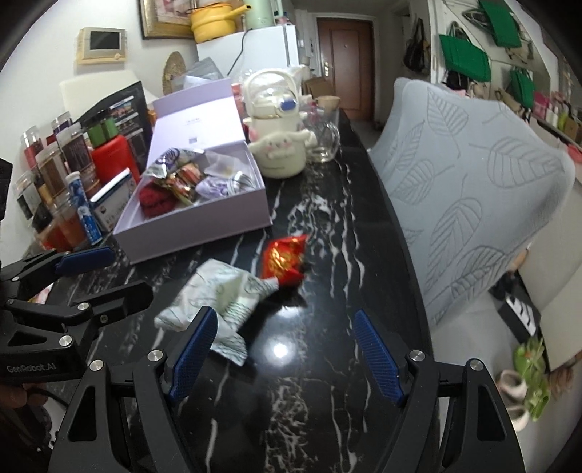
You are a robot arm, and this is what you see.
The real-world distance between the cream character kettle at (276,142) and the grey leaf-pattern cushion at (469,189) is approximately 30.8 cm.
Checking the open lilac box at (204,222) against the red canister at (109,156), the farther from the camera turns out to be the red canister.
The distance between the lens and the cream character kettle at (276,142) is 32.0 cm.
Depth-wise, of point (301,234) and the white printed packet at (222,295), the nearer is the white printed packet at (222,295).
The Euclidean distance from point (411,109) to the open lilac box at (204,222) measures 48.6 cm.
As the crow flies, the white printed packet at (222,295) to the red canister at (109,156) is 44.3 cm.
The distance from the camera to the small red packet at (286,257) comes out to 22.2 cm.
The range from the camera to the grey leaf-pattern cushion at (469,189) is 24.3 cm.
